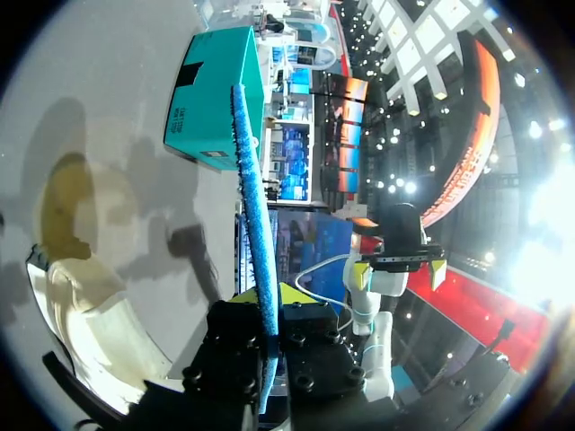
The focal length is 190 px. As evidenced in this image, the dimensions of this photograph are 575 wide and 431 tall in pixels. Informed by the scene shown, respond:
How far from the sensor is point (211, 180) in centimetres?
56.9

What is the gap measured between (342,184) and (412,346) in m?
6.32

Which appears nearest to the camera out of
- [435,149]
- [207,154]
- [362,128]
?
[207,154]

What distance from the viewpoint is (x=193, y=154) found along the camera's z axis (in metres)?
0.39

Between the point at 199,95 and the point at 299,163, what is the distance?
6.99 metres

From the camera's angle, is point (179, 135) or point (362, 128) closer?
point (179, 135)

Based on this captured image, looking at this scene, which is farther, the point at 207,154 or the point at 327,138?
the point at 327,138

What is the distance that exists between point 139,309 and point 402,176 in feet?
22.01

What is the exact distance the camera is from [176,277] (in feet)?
1.18

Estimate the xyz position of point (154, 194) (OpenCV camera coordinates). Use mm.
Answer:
(-222, -35, 280)

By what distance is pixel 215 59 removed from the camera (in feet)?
0.88

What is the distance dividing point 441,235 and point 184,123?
236.72 inches

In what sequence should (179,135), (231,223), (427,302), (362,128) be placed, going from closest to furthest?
1. (179,135)
2. (231,223)
3. (427,302)
4. (362,128)

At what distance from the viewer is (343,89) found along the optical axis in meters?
6.23

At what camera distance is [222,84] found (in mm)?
274

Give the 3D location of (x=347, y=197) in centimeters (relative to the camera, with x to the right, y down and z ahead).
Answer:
(262.2, -63.3, 716.7)

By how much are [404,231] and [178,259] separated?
447 millimetres

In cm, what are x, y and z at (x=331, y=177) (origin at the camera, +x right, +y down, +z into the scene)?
(194.5, -141.8, 708.0)

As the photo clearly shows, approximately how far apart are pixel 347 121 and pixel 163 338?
8015 millimetres

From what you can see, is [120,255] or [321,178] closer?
[120,255]

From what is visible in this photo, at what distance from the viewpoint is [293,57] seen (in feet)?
14.40

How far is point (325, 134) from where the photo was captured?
6.81 m

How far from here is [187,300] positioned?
15.70 inches
